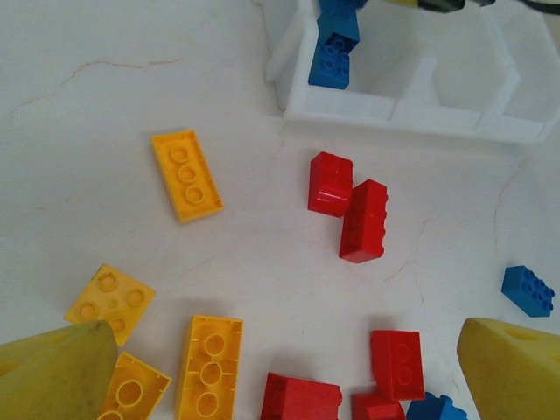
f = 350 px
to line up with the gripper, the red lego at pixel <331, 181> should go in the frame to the left.
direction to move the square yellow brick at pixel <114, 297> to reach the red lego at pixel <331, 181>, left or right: right
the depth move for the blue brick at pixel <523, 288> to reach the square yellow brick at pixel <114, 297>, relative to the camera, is closer
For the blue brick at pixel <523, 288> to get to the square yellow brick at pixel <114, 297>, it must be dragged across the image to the left.
